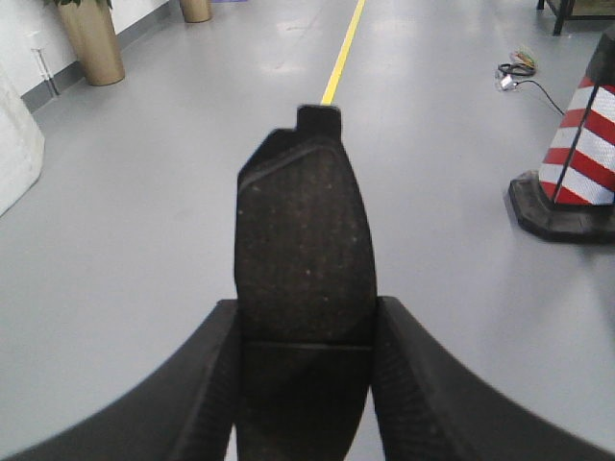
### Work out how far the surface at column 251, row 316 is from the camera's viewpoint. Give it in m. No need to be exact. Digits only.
0.13

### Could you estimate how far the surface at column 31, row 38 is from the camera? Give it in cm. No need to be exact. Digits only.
273

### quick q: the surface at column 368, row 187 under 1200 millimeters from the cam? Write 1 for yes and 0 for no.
0

